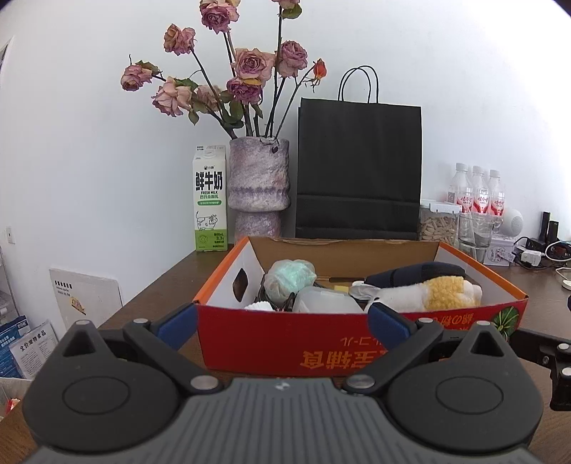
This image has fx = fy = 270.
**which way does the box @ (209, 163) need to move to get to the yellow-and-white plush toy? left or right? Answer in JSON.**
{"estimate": "right"}

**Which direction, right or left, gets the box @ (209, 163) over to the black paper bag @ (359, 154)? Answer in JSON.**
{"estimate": "right"}

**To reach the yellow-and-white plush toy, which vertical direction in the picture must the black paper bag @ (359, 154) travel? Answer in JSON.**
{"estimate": "down"}

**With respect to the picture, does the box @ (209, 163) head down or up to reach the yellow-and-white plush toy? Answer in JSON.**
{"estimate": "down"}

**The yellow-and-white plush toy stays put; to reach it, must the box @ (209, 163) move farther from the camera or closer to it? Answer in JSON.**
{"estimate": "closer"}

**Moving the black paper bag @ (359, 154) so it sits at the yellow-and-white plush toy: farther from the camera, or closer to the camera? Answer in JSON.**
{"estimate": "closer"}

